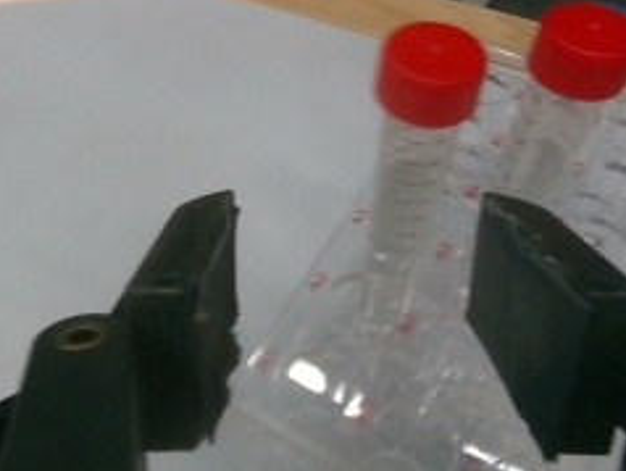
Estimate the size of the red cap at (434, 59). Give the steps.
Real size ≈ 2.1 cm
Opposite edges: (418, 124), (443, 24)
Size in pixels = √((443 - 418)² + (124 - 24)²) = 103 px
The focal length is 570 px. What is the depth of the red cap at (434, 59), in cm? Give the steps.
Depth = focal length × real size / size in pixels = 570 × 2.1 / 103 = 11.6 cm
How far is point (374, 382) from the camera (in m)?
0.129
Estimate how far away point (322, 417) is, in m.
0.123
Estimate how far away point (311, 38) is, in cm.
33.2
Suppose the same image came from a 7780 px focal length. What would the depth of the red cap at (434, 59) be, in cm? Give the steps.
Depth = focal length × real size / size in pixels = 7780 × 2.1 / 103 = 158.6 cm
